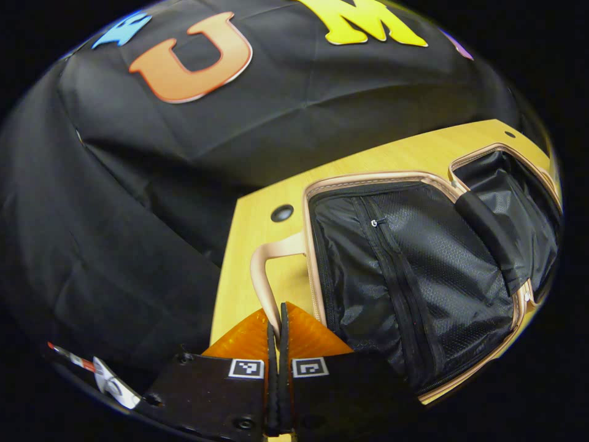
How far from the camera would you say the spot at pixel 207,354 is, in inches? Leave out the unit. 2.6
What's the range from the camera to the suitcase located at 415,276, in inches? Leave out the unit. 6.7
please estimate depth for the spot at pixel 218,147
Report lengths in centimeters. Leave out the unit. 40.2
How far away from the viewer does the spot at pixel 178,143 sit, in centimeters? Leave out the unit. 37.2
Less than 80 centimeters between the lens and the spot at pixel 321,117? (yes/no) yes
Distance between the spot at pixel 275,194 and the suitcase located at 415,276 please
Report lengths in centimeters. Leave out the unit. 36.3
